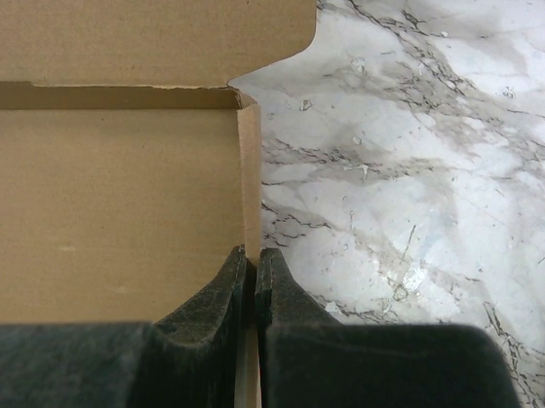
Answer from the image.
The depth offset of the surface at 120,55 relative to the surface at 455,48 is -0.127 m.
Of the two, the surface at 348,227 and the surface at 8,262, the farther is the surface at 348,227.
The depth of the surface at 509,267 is 0.232 m.
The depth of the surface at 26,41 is 0.127 m.
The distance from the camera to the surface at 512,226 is 0.235 m.
